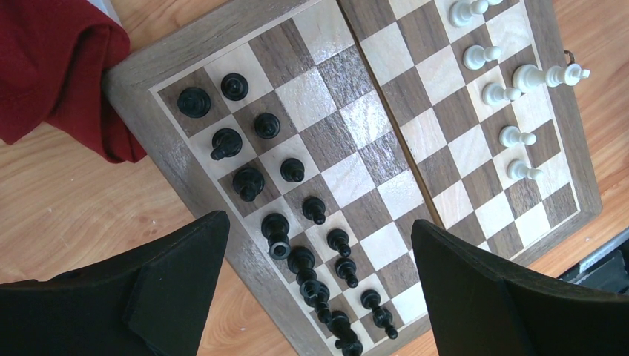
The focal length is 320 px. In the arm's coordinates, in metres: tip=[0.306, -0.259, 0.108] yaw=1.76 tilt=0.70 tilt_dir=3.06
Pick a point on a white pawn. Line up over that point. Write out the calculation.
White pawn: at (477, 55)
Where the gripper would land: (297, 188)
Gap right in the image ~ 0.119 m
Gap up in the image ~ 0.089 m
Image right, in the arm's axes = (cos(yaw), sin(yaw)) = (cos(1.76), sin(1.76)) = (-0.188, 0.982)
Image up, in the arm's axes = (-sin(yaw), cos(yaw)) = (-0.982, -0.188)
Move = gap right * image right + gap up * image up = 0.119 * (-0.188, 0.982) + 0.089 * (-0.982, -0.188) = (-0.110, 0.100) m
Goal = tip + move = (0.306, -0.259) + (-0.110, 0.100) = (0.196, -0.159) m
Distance to move = sqrt((-0.110)**2 + 0.100**2) = 0.149 m
Already lined up (within 0.02 m)? 0.149 >= 0.02, so no
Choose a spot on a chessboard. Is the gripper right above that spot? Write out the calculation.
Chessboard: at (368, 89)
Where the gripper would land: (297, 188)
Gap right in the image ~ 0.045 m
Gap up in the image ~ 0.066 m
Image right, in the arm's axes = (cos(yaw), sin(yaw)) = (cos(1.76), sin(1.76)) = (-0.188, 0.982)
Image up, in the arm's axes = (-sin(yaw), cos(yaw)) = (-0.982, -0.188)
Move = gap right * image right + gap up * image up = 0.045 * (-0.188, 0.982) + 0.066 * (-0.982, -0.188) = (-0.073, 0.032) m
Goal = tip + move = (0.306, -0.259) + (-0.073, 0.032) = (0.233, -0.227) m
Distance to move = sqrt((-0.073)**2 + 0.032**2) = 0.080 m
Lined up (within 0.02 m)? 0.080 >= 0.02, so no
